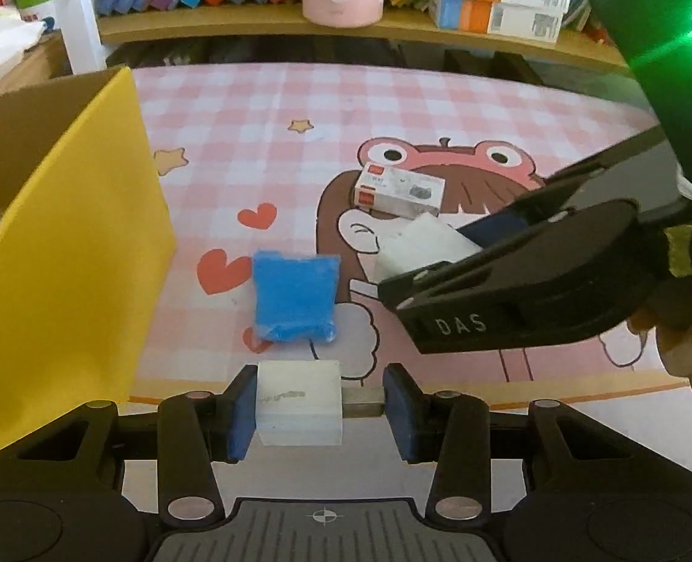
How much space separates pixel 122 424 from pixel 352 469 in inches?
4.82

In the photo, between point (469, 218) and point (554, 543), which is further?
point (469, 218)

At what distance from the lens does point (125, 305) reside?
19.6 cm

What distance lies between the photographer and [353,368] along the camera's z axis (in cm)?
21.8

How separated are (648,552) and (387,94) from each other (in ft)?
1.341

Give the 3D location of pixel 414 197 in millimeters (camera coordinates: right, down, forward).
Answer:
(43, -52, 278)

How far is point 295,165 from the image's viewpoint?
0.320 meters

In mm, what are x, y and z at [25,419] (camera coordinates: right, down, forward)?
(-102, 46, 115)

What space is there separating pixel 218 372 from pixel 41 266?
0.106 metres

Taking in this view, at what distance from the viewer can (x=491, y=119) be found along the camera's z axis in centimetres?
37.9

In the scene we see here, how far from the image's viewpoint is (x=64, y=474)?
61mm

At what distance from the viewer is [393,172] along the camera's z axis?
29.3 centimetres

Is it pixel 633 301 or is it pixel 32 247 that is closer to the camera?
pixel 633 301

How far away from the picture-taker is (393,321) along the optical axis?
23.7cm

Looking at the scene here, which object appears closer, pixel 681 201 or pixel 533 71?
pixel 681 201

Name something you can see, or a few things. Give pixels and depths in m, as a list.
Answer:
- yellow cardboard box (69, 240): 0.143 m
- small white-and-red carton (399, 192): 0.281 m
- small white cube adapter (299, 402): 0.136 m
- blue packet (295, 299): 0.232 m

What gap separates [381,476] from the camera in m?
0.185

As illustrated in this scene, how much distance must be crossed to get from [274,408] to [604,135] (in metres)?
0.414
